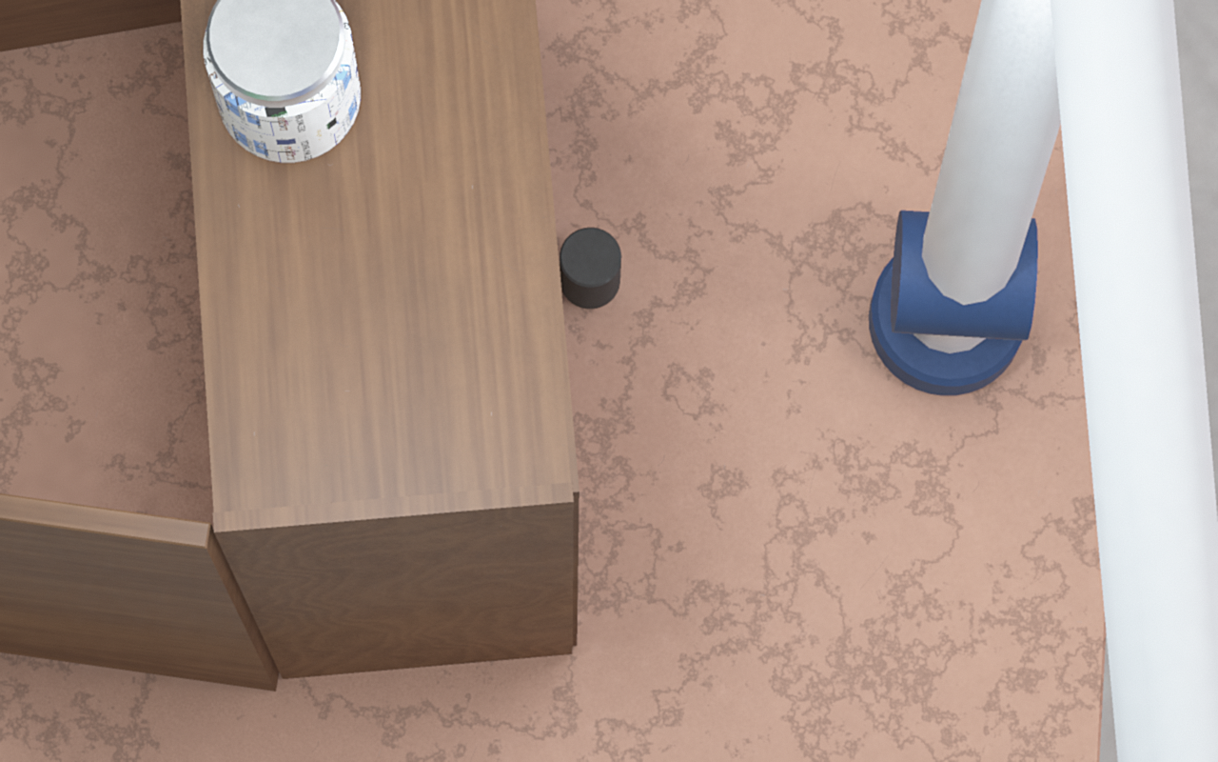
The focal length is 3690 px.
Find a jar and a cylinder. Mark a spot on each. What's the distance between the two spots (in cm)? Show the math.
Jar: at (283, 75), depth ~ 189.2 cm
Cylinder: at (590, 268), depth ~ 241.5 cm
Offset across the image ~ 17.6 cm
Depth offset = 241.5 - 189.2 = 52.3 cm
Straight-line distance = sqrt(offset across the image**2 + depth offset**2) = sqrt(17.6**2 + 52.3**2) = 55.2 cm
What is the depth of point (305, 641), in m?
2.28
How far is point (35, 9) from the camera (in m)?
2.44
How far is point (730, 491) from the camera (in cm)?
244.1
